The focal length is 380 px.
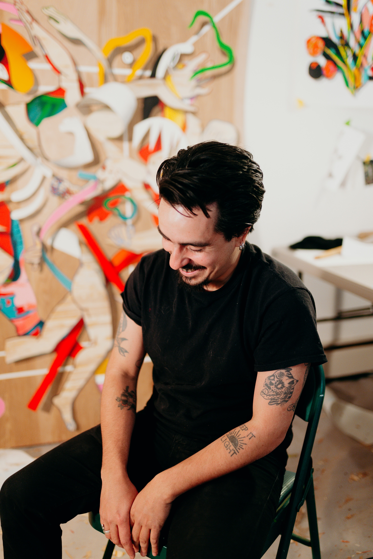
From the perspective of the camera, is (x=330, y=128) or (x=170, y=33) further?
(x=330, y=128)

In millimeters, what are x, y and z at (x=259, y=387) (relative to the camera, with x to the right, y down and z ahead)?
(179, 266, 930)

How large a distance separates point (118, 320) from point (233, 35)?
1.45 m

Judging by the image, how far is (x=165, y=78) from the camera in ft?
5.61

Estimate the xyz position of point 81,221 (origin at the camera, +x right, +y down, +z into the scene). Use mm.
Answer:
(-485, -271, 1762)

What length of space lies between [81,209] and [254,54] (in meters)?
1.13

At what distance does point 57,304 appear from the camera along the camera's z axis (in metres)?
1.81

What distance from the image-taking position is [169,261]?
3.62 ft

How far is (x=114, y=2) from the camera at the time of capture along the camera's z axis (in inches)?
62.6

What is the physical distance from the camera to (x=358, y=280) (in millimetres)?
1565

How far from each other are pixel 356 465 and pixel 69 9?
2.35m

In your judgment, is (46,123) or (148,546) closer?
(148,546)

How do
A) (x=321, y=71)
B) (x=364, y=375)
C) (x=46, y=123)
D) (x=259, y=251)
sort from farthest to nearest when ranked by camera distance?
(x=364, y=375) > (x=321, y=71) > (x=46, y=123) > (x=259, y=251)

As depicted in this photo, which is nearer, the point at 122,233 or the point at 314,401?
the point at 314,401

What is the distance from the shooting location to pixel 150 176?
1.79m

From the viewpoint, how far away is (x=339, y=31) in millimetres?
1984

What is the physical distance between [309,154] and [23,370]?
73.1 inches

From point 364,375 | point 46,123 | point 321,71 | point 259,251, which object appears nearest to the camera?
point 259,251

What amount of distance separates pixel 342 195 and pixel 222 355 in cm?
163

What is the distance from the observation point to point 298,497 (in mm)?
941

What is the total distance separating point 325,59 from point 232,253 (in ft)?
5.21

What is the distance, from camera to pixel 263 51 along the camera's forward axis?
1.86 m

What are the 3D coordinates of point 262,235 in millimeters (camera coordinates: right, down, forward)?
(433, -251, 2154)
